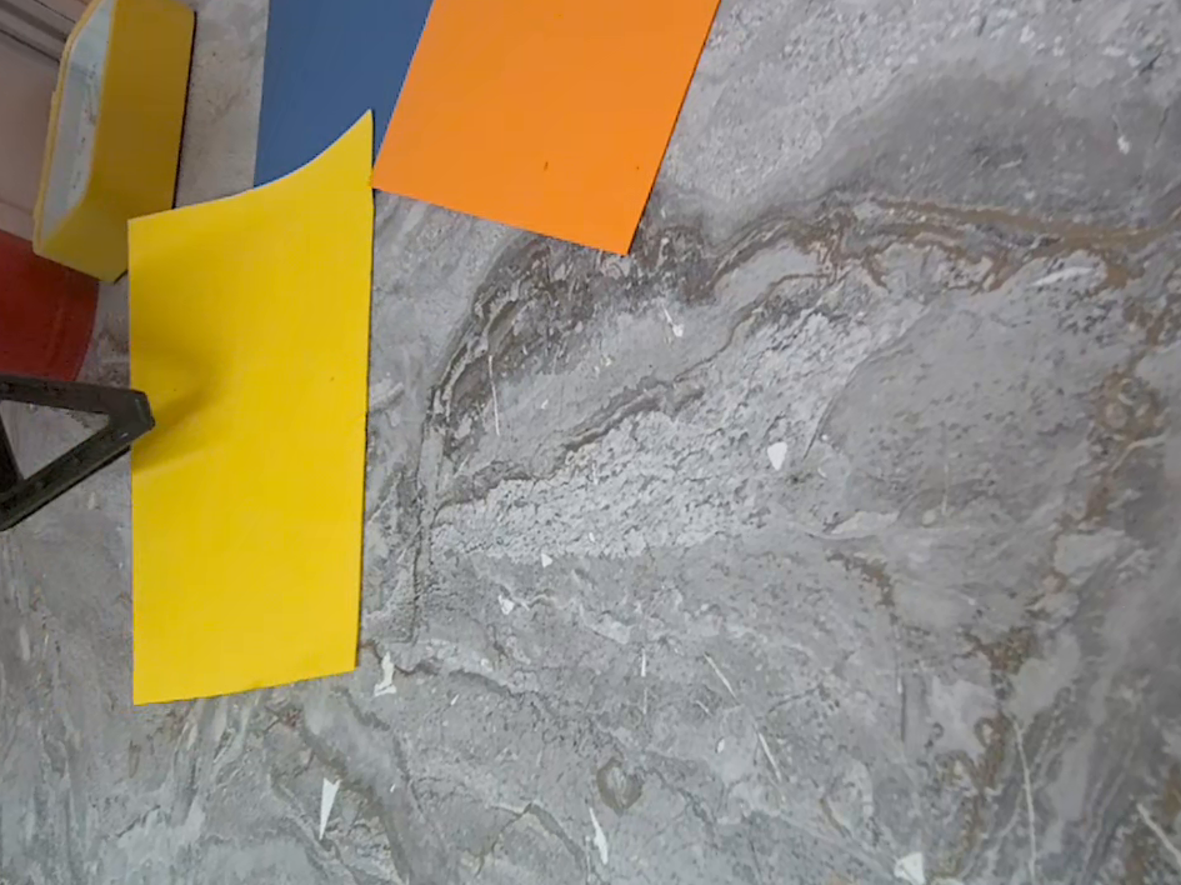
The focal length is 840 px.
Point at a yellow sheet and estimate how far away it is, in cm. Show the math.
Position in the image: (249, 273)
Endpoints: (250, 190), (250, 689)
Span in the image = 689 − 190 = 499 px
Real span ≈ 21.1 cm
Depth = focal length × real span ÷ span in the image = 840 × 21.1 ÷ 499 = 35.5 cm
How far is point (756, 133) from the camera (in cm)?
21.6
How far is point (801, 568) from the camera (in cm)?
18.9
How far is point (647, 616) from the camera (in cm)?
21.5
